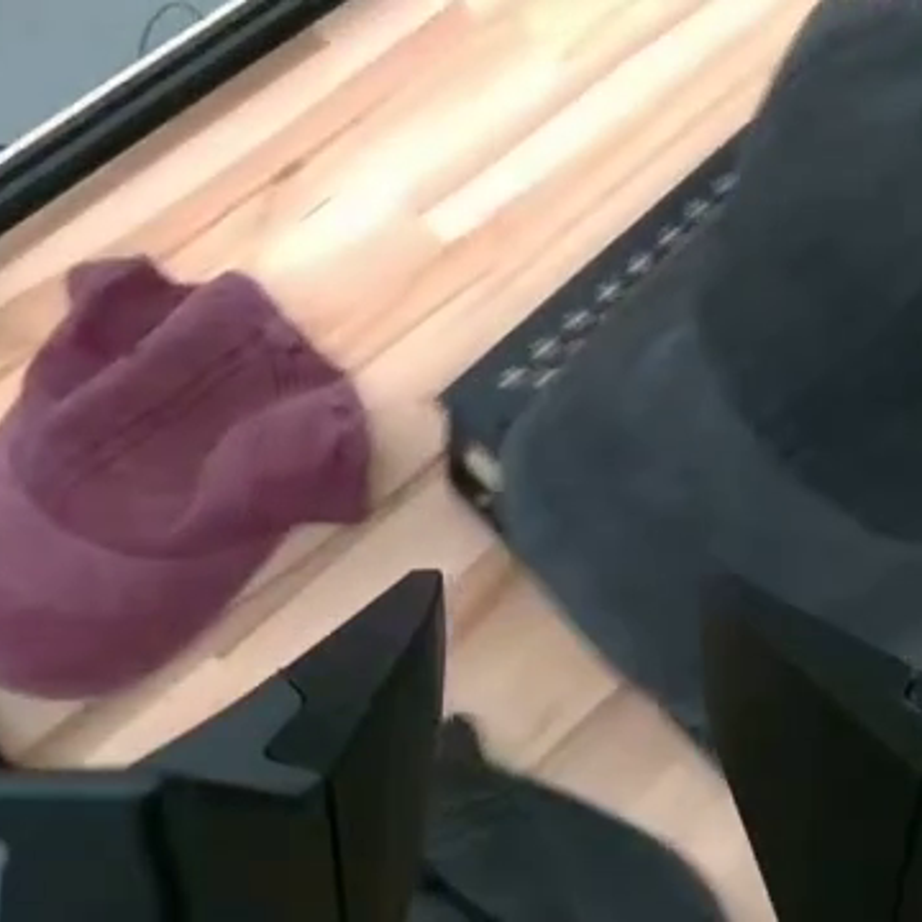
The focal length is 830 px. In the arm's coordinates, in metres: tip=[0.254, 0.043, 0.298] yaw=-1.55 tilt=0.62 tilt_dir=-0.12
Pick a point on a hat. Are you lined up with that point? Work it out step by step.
Hat: at (177, 444)
Where the gripper would land, going straight down: (461, 669)
Gap right in the picture ≈ -0.132 m
Gap up in the picture ≈ 0.098 m
Picture right, in the arm's axes = (cos(yaw), sin(yaw)) = (cos(-1.55), sin(-1.55)) = (0.021, -1.000)
Picture up, in the arm's axes = (-sin(yaw), cos(yaw)) = (1.000, 0.021)
Move = gap right · picture right + gap up · picture up = -0.132 · (0.021, -1.000) + 0.098 · (1.000, 0.021) = (0.095, 0.134) m
Target = tip + move = (0.254, 0.043) + (0.095, 0.134) = (0.349, 0.177) m
Length of the move = √(0.095² + 0.134²) = 0.164 m
Lined up (within 0.02 m)? 0.164 ≥ 0.02, so no
